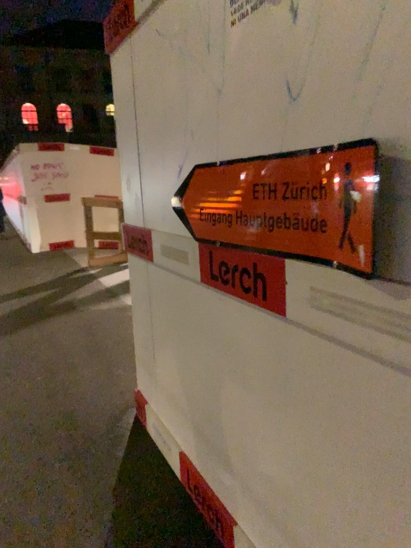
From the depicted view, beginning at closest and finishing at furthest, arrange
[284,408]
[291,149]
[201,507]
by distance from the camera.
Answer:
1. [291,149]
2. [284,408]
3. [201,507]

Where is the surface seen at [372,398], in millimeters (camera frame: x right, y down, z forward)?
(333, 259, 912)

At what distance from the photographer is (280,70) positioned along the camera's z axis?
1042 mm

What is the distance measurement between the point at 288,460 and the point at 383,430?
415 millimetres

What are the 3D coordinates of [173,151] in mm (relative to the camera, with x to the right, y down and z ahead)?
(-115, -426, 1687)

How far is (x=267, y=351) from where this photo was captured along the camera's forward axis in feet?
4.15

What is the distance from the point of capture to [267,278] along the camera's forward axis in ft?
3.83

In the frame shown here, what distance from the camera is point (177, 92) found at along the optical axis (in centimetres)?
157

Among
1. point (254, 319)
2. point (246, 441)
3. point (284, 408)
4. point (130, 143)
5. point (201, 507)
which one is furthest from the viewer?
point (130, 143)

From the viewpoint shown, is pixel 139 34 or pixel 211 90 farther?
pixel 139 34

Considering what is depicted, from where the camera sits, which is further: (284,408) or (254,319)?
(254,319)

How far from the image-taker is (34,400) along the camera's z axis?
115 inches

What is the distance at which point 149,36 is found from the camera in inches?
68.9

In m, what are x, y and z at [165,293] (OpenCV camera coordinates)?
(-0.17, 0.11, 2.00)

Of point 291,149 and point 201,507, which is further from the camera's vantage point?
point 201,507

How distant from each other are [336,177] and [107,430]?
207 cm

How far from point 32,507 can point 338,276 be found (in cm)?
175

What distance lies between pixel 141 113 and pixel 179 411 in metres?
1.29

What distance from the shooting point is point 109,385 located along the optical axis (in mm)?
3064

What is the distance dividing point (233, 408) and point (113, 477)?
95 cm

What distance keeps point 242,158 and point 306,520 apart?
0.97 metres

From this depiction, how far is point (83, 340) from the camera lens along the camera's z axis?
3.94m

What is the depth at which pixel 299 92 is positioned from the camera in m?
1.00
